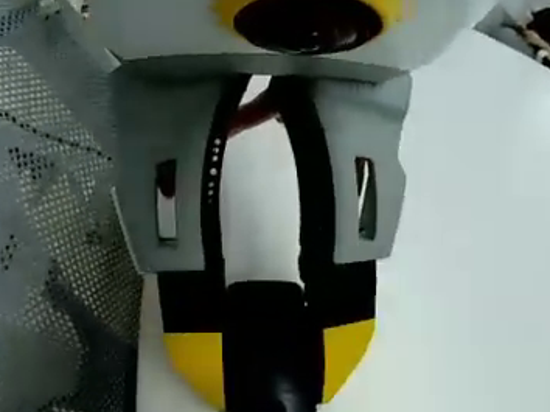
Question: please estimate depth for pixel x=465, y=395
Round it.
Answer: 5 in.

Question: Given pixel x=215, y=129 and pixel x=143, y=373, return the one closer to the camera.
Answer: Pixel x=215, y=129.

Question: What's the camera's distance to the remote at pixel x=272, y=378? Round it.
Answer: 5 in.

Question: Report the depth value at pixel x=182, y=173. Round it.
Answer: 4 in.

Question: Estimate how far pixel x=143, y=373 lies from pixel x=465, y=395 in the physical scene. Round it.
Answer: 7 in.

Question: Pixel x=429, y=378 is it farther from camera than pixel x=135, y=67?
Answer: Yes.

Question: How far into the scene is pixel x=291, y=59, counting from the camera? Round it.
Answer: 3 in.

